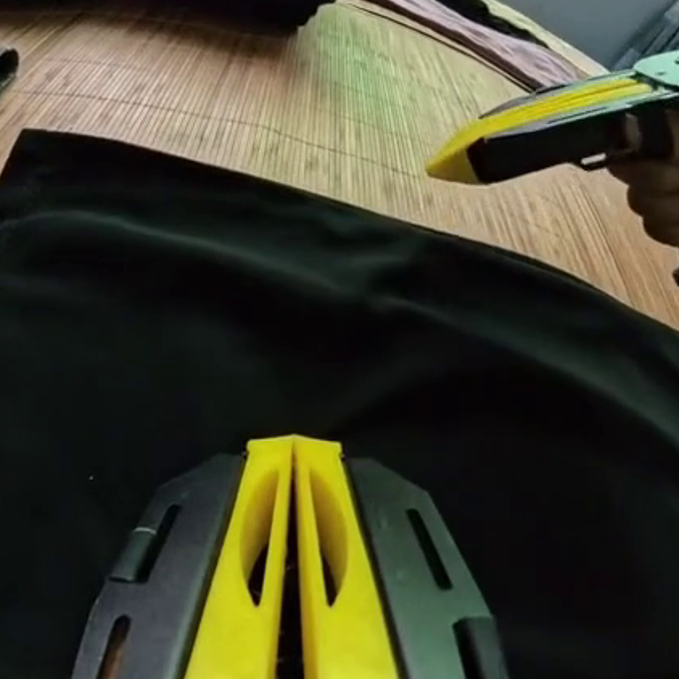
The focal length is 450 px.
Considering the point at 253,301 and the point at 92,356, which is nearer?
the point at 92,356

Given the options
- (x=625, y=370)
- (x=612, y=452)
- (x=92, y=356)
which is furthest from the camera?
(x=625, y=370)

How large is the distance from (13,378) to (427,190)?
1.033 ft

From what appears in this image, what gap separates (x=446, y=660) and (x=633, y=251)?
0.588 meters

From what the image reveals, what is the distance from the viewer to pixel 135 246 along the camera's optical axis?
209 mm

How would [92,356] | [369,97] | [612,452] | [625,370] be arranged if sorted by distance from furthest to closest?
[369,97]
[625,370]
[612,452]
[92,356]

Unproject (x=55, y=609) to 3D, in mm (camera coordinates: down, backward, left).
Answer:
(87, -115, 97)

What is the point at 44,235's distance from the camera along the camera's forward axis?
0.648 feet

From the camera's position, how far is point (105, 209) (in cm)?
21.8

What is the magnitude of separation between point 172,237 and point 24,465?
0.425ft

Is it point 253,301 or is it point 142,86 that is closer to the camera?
point 253,301

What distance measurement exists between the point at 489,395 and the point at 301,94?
30.4 cm

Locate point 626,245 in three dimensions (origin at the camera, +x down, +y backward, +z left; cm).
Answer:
(-13.2, -50.7, -35.0)

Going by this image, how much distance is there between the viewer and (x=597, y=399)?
11.15 inches

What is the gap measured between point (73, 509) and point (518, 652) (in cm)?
20.3

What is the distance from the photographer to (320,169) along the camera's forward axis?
0.323 meters

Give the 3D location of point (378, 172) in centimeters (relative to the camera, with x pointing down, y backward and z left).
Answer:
(-12.9, -34.7, -3.2)

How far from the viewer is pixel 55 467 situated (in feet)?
0.474

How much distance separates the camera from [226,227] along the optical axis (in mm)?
238

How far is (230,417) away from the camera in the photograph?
0.184 meters

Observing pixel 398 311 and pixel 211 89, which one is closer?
pixel 398 311

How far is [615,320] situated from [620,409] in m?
0.091

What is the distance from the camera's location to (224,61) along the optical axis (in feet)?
1.241
